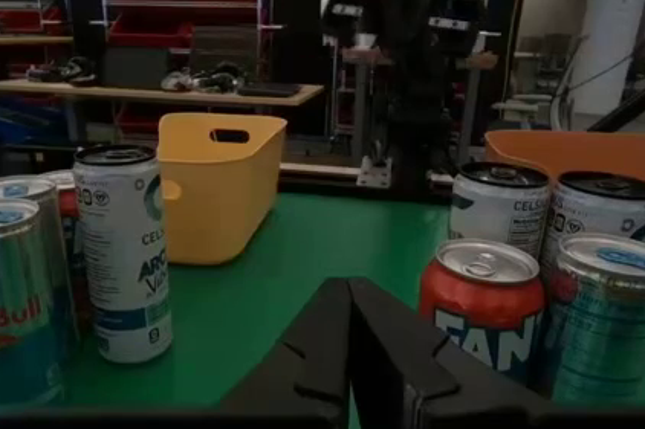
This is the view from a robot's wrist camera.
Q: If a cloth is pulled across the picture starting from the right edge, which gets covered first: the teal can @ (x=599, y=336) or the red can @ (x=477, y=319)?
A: the teal can
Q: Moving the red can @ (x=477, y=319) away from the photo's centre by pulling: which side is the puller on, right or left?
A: right
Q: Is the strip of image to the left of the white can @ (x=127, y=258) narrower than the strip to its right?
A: yes
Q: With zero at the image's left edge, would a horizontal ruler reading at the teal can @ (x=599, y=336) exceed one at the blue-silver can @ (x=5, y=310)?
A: yes
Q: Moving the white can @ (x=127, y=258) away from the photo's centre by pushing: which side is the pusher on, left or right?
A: right
